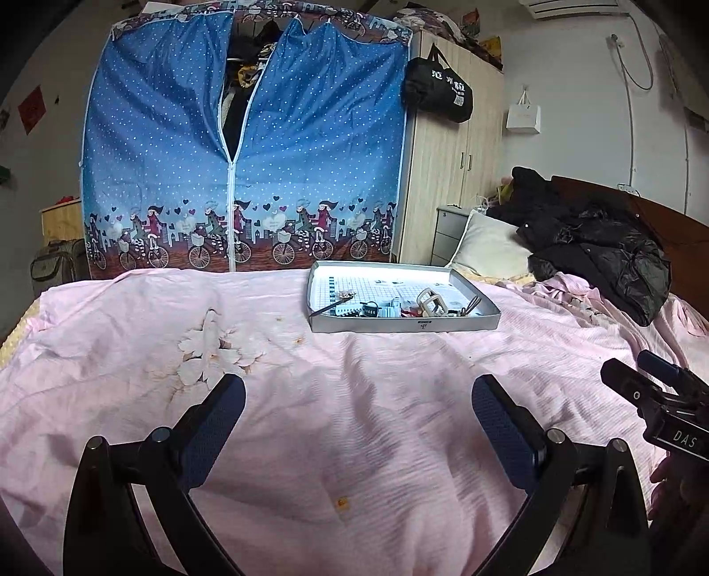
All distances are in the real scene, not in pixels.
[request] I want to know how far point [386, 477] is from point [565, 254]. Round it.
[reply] about 92 centimeters
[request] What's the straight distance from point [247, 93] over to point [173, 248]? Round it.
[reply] about 72 centimeters
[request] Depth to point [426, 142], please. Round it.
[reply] about 122 centimeters
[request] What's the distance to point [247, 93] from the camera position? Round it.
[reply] about 82 centimeters
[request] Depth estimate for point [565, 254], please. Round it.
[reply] about 72 centimeters
